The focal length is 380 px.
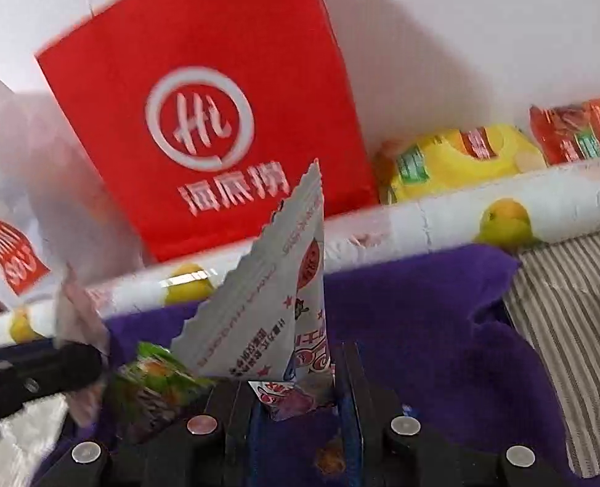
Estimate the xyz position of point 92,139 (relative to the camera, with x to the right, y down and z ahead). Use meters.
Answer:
(-0.176, -0.090, 0.281)

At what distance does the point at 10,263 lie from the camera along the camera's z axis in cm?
33.8

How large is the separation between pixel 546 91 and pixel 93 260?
53.5cm

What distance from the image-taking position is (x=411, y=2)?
31.6 centimetres

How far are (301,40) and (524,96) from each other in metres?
0.287

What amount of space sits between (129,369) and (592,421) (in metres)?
0.298

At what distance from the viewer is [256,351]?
0.272ft

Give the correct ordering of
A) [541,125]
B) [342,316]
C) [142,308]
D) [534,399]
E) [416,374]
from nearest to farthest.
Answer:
[534,399] → [416,374] → [342,316] → [142,308] → [541,125]

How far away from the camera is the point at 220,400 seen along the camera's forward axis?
8.6cm

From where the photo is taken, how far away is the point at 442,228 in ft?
0.841

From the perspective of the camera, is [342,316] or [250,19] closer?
[250,19]

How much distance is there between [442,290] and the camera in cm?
24.0

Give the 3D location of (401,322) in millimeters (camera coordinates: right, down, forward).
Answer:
(69, 54, 250)

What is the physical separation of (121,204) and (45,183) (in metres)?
0.084

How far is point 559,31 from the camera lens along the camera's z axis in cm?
30.4

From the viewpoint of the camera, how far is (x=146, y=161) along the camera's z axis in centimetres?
29.6

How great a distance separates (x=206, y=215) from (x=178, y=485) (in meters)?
0.289

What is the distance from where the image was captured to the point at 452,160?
31.8 centimetres

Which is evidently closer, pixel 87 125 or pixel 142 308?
pixel 87 125

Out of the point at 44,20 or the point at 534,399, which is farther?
the point at 44,20

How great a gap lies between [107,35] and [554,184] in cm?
35.3

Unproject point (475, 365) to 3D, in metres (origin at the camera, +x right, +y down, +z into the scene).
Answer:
(0.108, 0.074, 0.207)

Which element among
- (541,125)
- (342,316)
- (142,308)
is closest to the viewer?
(342,316)
